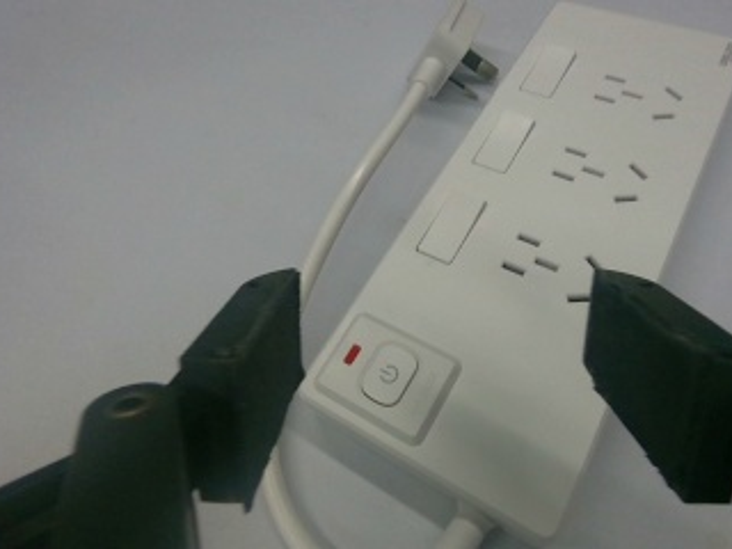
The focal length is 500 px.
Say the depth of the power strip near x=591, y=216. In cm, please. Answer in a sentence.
The photo places the power strip near x=591, y=216 at a depth of 17.3 centimetres.
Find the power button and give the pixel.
x=392, y=378
